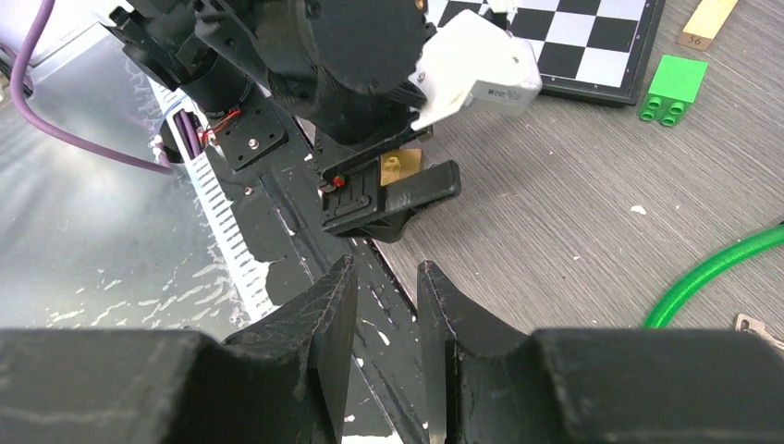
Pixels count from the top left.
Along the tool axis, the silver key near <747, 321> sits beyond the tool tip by 3.8 cm.
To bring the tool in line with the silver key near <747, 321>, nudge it right.
